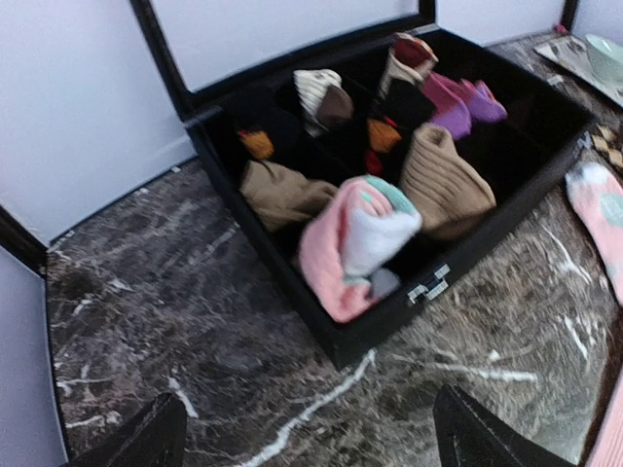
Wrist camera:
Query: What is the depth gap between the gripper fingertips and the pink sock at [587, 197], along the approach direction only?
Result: 18.5 centimeters
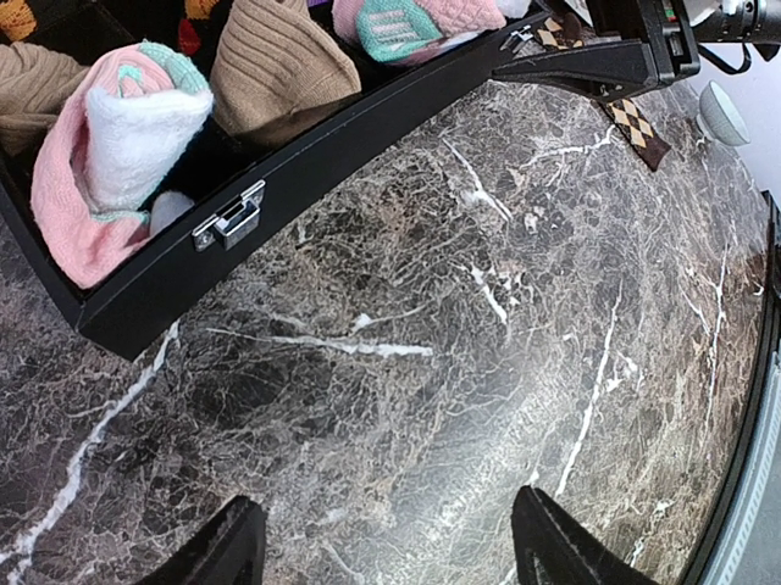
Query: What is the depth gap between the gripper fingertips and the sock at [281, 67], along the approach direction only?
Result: 12.7 centimeters
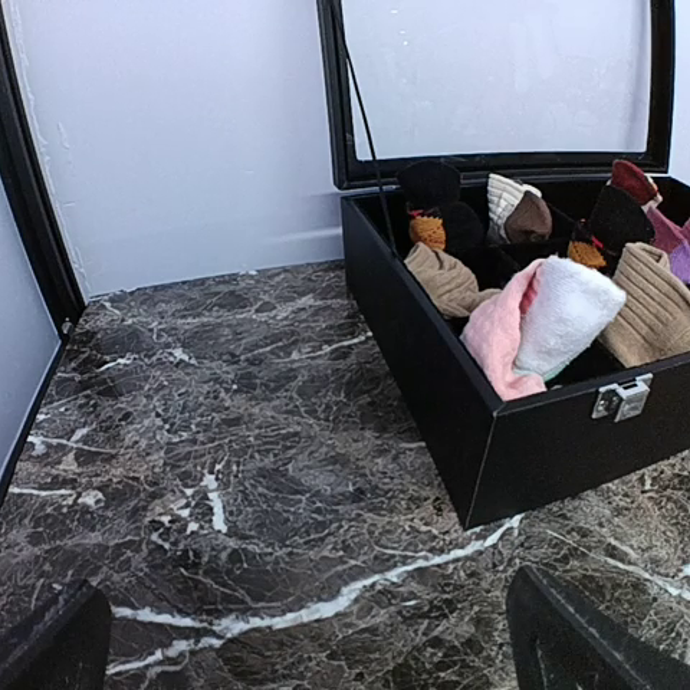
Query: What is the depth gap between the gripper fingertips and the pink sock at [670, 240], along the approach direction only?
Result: 21.5 centimeters
